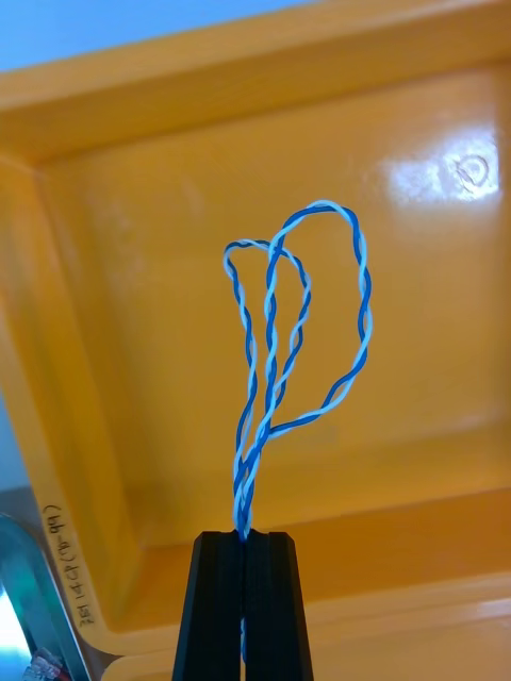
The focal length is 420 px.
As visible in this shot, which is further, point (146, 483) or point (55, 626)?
point (55, 626)

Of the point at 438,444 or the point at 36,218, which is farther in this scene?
the point at 438,444

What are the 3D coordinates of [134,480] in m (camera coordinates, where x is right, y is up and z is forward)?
(-0.077, -0.097, 0.290)

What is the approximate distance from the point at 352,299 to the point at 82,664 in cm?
33.6

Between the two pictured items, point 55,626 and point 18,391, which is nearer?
point 18,391

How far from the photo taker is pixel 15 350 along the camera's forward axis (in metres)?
0.205

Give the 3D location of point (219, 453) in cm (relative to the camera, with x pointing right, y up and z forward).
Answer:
(-1.8, -7.7, 28.5)

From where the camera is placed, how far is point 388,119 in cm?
24.2

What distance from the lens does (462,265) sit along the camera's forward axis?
0.848 feet

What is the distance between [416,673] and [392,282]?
0.987 ft

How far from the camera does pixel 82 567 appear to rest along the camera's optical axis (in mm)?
227

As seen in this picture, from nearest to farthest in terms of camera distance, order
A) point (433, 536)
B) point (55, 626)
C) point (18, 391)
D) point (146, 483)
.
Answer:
1. point (18, 391)
2. point (433, 536)
3. point (146, 483)
4. point (55, 626)

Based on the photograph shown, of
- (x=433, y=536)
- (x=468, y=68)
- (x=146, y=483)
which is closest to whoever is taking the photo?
(x=468, y=68)

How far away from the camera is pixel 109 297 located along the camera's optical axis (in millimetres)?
265

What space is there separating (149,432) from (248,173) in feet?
0.582

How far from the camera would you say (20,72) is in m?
0.180

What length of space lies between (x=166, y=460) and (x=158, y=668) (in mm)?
118

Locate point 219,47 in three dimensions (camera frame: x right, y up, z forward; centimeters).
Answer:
(-1.1, 12.7, 18.0)

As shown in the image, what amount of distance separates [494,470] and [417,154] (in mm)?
215

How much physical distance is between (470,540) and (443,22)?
278 millimetres

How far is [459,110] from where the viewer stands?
0.241 metres

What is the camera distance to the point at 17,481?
0.291 m

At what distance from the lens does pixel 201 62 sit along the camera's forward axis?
18.1cm
